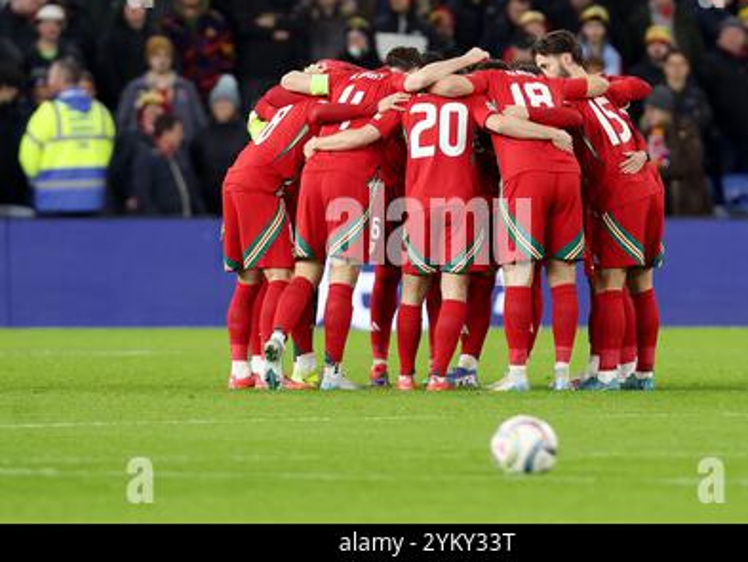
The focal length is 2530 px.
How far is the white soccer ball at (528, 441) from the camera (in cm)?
1128.9
